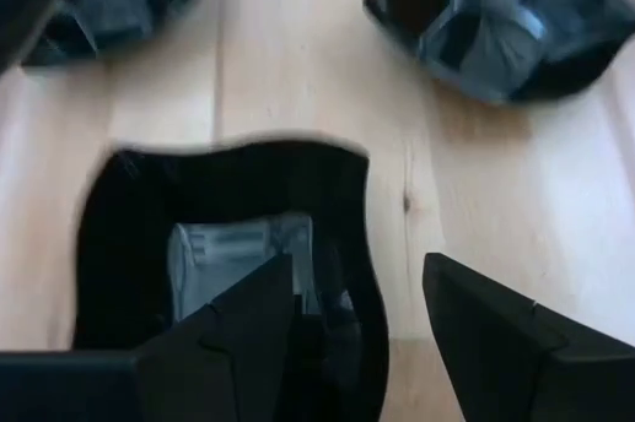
* **the glossy black leaf-shaped dish at <520, 41> approach depth from the fingertips (inches):** 2.8
* **the glossy black leaf-shaped dish at <520, 41> alignment move from the gripper axis (inches; use signs: + is right and down):** (2.6, -2.5)
